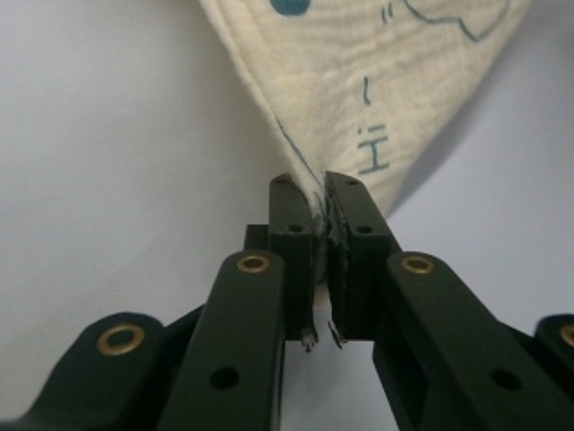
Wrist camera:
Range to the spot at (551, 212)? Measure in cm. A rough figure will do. Approx. 15 cm
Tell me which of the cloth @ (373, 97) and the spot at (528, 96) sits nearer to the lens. The cloth @ (373, 97)
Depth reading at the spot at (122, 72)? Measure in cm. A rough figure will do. Approx. 14 cm
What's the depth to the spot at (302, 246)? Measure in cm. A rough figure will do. Approx. 8 cm
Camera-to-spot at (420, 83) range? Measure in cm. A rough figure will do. Approx. 16 cm
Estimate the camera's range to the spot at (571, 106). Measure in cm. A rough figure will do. Approx. 19 cm
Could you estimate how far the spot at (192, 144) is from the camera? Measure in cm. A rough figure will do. Approx. 13 cm
